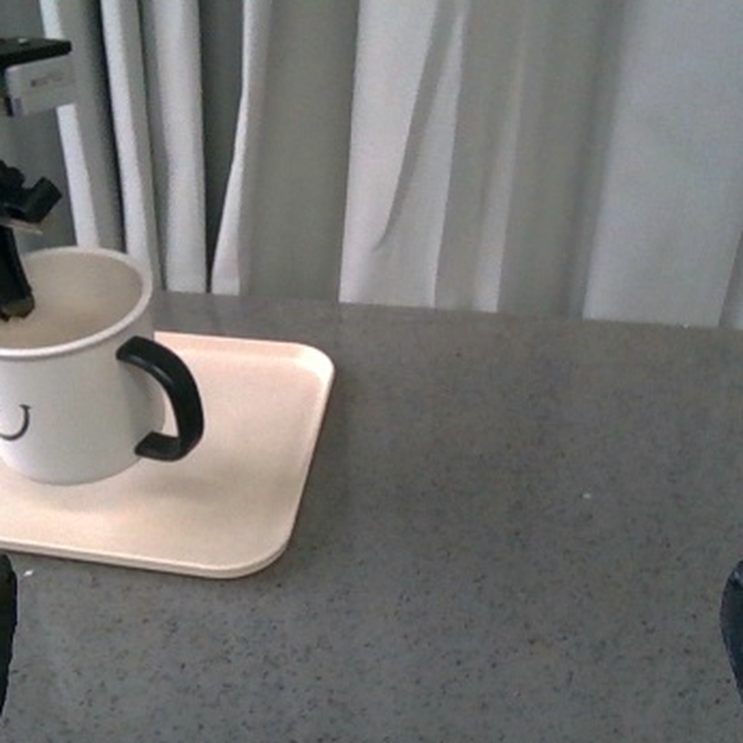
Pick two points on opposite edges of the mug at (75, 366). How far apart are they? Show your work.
True size: about 12.1 cm
Opposite edges: (30, 254), (119, 472)
Size in pixels = sqrt((119 - 30)^2 + (472 - 254)^2) = 235 px
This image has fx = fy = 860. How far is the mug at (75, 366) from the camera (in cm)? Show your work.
Distance from the camera = focal length * true size / size in pixels = 860 * 12.1 / 235 = 44.3 cm
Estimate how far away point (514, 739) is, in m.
0.352
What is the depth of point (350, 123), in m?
0.632
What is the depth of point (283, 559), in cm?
44.2
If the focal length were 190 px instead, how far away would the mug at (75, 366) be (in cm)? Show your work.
Distance from the camera = focal length * true size / size in pixels = 190 * 12.1 / 235 = 9.8 cm
